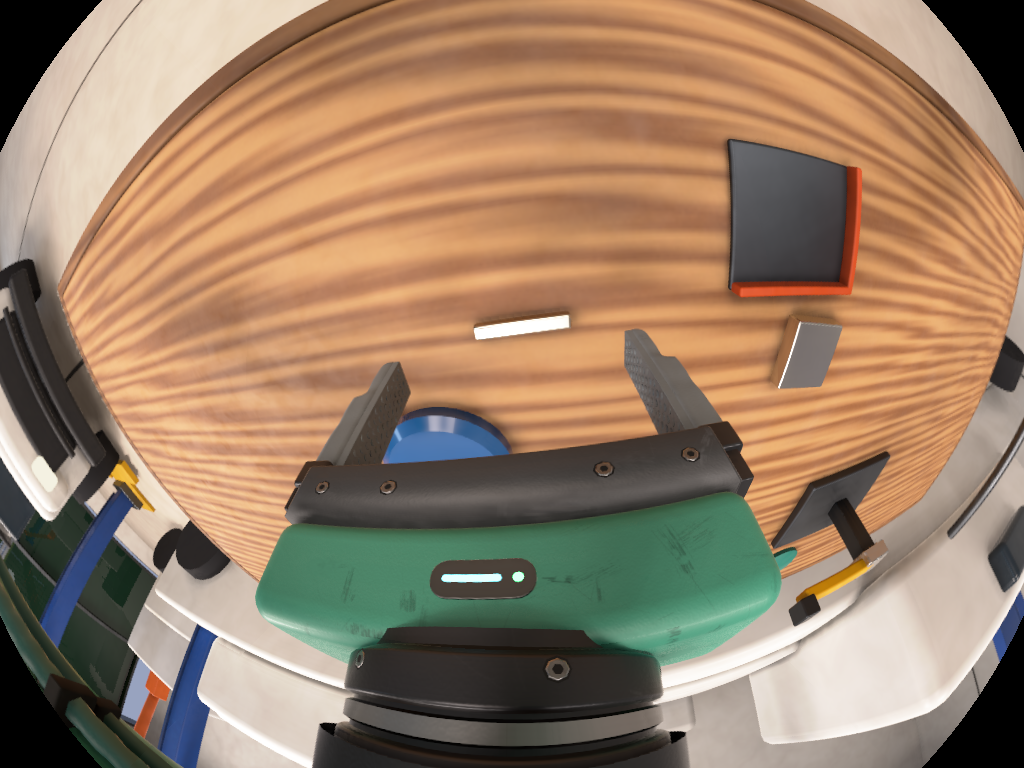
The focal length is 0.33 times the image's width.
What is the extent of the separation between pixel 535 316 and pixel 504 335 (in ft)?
0.073

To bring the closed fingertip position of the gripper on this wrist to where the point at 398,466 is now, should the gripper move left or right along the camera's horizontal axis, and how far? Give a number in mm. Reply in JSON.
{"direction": "left", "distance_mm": 29}

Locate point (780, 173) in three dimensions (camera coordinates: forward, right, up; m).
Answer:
(0.137, 0.170, 0.134)

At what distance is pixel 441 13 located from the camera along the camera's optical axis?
0.103 metres

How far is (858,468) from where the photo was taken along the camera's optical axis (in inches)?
11.15

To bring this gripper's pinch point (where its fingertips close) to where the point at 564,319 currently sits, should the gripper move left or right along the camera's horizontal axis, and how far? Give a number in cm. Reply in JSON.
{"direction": "right", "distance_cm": 3.1}

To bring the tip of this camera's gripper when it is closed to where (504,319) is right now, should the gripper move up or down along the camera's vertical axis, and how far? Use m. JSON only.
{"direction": "up", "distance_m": 0.029}

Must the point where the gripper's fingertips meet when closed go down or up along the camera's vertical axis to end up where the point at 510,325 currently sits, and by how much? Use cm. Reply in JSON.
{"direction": "up", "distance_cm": 2.5}

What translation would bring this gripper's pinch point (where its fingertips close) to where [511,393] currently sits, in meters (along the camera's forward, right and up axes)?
(0.073, 0.000, -0.017)

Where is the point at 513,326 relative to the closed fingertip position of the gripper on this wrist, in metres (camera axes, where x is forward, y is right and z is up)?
(0.037, 0.001, 0.024)

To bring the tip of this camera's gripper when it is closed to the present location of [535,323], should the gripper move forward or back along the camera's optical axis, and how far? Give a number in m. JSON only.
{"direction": "forward", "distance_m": 0.036}

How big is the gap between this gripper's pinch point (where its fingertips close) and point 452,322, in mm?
65

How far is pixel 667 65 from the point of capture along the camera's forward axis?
0.116 meters

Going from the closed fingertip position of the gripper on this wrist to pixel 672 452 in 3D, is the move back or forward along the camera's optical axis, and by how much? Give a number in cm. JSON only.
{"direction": "back", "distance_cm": 9.4}

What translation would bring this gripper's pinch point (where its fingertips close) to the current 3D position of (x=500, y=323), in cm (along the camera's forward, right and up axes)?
(3.7, -0.7, 2.6)

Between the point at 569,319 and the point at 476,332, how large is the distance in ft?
0.187

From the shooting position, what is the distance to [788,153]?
0.420 feet

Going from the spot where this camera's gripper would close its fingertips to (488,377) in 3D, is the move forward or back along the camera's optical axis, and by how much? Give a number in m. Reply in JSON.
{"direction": "forward", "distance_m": 0.067}

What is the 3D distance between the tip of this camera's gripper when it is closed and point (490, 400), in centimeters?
8.2
